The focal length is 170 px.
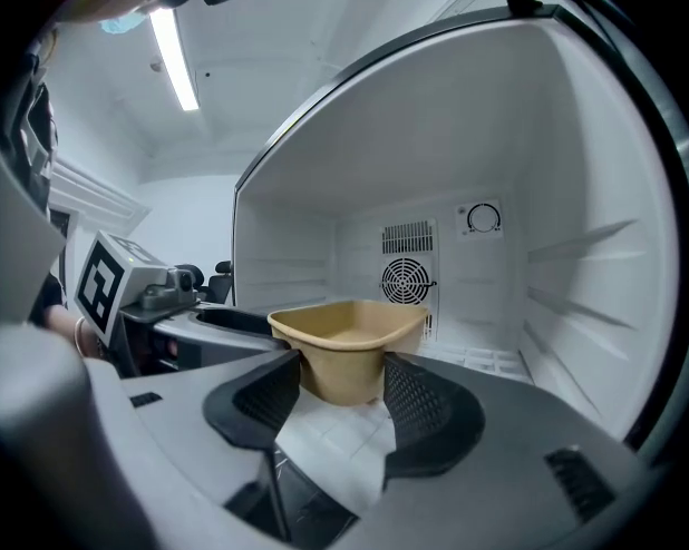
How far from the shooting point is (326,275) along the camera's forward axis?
14.74 inches

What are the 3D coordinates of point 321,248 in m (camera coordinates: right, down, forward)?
(-0.050, -0.057, 0.360)

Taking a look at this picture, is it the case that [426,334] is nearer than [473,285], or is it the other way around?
[473,285]

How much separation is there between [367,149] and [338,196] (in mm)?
106

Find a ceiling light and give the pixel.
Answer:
(176, 60)

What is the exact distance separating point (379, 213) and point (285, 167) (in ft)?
0.609

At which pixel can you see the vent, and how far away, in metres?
(407,281), 0.263 metres

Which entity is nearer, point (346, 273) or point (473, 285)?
point (473, 285)

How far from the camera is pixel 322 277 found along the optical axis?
1.206 feet

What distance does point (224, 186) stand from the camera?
79.23 inches

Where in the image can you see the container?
[350, 344]

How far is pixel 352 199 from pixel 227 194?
269.5cm

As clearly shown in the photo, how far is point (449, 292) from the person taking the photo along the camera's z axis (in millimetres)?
227

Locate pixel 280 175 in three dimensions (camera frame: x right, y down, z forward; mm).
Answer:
(-79, -124, 183)

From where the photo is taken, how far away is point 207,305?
0.152 meters

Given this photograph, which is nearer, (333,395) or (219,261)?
(333,395)

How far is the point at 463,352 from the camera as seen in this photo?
20.8 cm

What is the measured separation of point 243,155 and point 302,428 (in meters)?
3.225

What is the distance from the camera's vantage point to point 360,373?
0.296 ft

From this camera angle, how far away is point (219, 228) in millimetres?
2007
